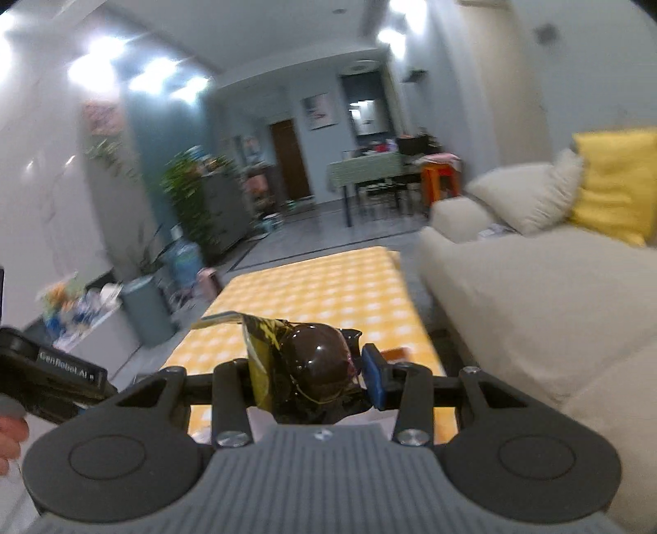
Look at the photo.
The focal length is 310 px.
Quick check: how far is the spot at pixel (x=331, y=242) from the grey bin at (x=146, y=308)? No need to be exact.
1.8 m
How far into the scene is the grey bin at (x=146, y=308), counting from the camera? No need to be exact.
1.6 m
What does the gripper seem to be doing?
It seems to be picking up or moving a shiny packet near the checked tablecloth.
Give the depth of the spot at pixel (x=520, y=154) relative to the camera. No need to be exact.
2.1 m
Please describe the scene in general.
A dark gripper is holding a shiny packet in a living room, in front of a table with a yellow and white checked cloth. A pale sofa with a cream cushion and a yellow cushion is on the right, and plants and a large blue water bottle are on the left. Further back there is another table with a green cover, and a brown door.
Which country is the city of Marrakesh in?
Marrakesh is in Morocco.
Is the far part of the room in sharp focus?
No, it's somewhat soft and blurry.
